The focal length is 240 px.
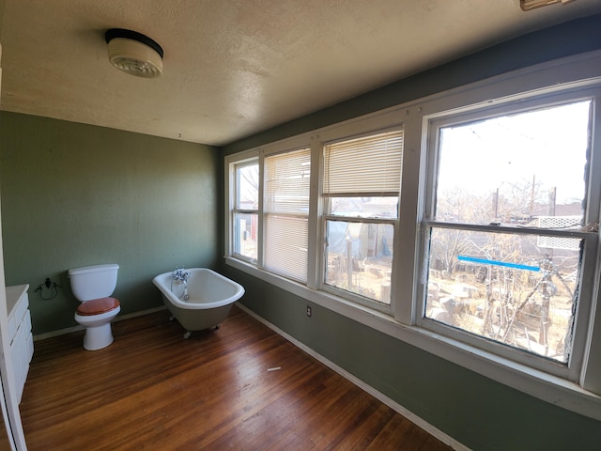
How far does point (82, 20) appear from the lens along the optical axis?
1194 millimetres

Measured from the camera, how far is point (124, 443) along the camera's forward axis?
1533 mm

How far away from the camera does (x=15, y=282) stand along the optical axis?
2.53m

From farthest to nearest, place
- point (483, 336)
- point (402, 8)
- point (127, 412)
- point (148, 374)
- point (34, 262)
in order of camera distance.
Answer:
point (34, 262), point (148, 374), point (127, 412), point (483, 336), point (402, 8)

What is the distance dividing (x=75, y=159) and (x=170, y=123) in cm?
116

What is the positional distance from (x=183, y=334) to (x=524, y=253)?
318cm

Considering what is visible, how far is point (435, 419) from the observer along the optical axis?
1614 millimetres

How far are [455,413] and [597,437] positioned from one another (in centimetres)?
60

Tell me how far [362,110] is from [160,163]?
277cm

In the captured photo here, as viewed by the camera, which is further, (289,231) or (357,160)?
(289,231)

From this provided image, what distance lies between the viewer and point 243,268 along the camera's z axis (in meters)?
3.41

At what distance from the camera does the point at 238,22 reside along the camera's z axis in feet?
3.94

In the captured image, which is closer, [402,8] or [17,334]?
[402,8]

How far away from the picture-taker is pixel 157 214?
3332 mm

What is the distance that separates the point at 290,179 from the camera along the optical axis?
271cm

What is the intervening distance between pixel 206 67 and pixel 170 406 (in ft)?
7.99

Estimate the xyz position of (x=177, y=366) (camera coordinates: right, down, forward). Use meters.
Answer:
(-1.16, 1.32, 2.26)

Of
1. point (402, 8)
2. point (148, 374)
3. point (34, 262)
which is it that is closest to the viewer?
point (402, 8)

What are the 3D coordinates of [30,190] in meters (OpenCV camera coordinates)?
(-2.85, -0.37, 2.56)

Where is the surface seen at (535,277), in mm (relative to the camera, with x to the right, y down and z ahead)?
(1283, 284, 1318)

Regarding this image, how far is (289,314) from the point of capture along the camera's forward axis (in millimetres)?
2703

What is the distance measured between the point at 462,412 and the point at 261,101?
2692 millimetres

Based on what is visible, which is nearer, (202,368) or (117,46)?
(117,46)
